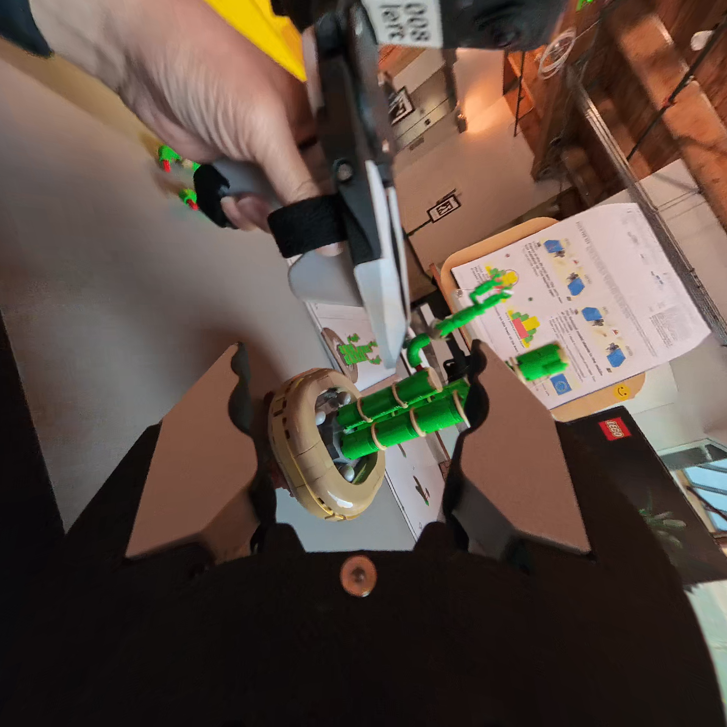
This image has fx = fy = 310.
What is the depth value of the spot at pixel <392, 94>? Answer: About 202.6 cm.
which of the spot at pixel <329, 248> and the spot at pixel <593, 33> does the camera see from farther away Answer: I think the spot at pixel <593, 33>.
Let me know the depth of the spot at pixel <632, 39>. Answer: That's 311.4 cm.
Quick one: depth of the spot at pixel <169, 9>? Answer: The depth is 11.2 cm.
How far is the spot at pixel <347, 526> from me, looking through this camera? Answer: I'd say 24.6 cm.
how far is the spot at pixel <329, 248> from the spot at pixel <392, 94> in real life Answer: They're about 255.9 cm apart.
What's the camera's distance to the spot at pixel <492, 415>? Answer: It's about 8.8 cm away.
